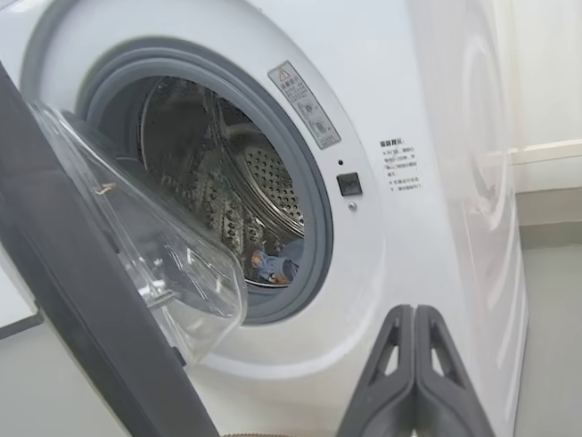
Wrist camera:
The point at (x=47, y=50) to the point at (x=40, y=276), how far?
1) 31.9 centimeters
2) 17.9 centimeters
1
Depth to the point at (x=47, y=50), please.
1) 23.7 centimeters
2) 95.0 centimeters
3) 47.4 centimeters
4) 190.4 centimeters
3
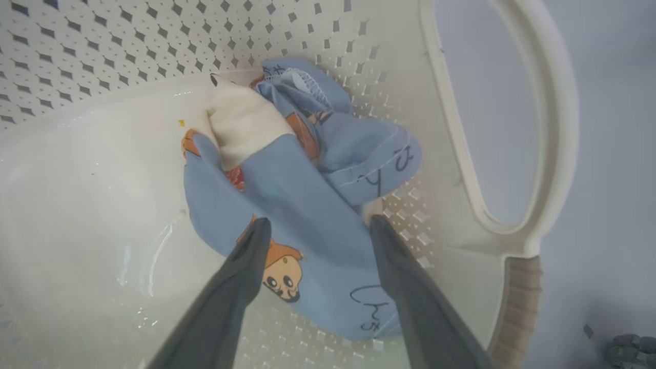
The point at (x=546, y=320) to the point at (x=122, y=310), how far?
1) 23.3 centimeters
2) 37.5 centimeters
2
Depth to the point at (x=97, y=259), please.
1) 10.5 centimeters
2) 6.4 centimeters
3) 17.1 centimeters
3
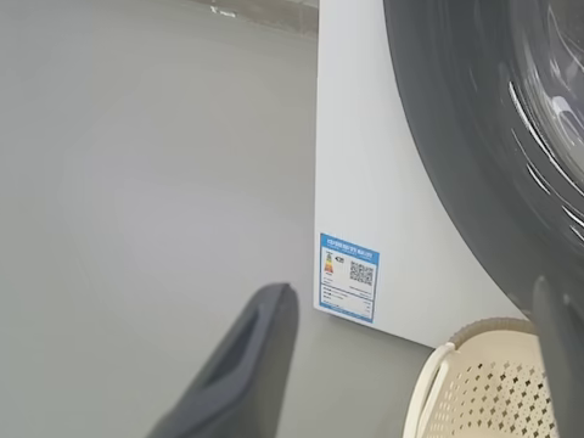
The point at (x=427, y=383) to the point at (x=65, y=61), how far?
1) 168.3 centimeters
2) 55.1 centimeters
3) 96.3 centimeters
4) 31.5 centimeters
3
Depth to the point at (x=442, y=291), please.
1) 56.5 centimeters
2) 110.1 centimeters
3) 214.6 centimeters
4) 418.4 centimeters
1
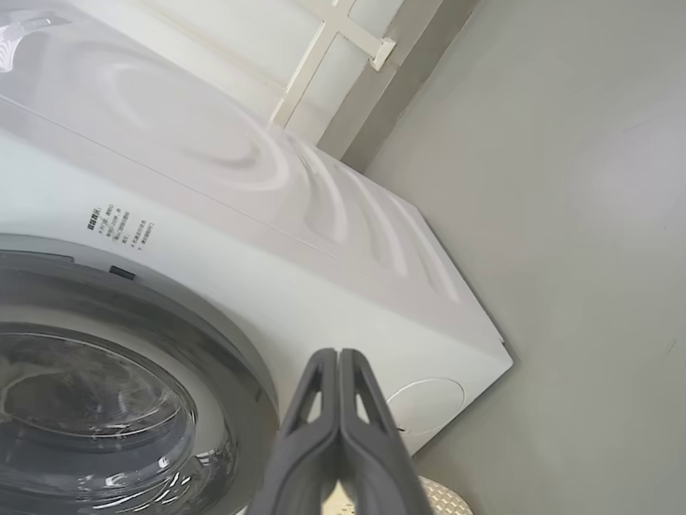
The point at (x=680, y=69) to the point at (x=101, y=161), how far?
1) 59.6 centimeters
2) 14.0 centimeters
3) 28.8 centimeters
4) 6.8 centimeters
1
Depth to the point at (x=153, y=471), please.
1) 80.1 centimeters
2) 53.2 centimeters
2
